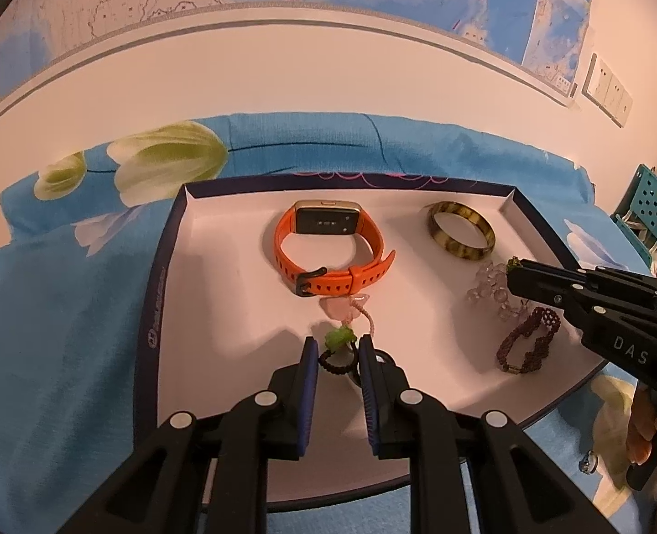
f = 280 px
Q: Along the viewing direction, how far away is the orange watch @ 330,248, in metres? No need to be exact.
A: 0.18 m.
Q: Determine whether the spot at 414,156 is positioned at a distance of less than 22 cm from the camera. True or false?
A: False.
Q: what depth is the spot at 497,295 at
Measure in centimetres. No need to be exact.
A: 17 cm.
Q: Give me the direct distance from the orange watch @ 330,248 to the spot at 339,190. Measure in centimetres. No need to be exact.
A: 5 cm.
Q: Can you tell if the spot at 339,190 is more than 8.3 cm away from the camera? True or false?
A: True.
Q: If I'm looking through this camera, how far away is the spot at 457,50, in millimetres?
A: 210 mm.
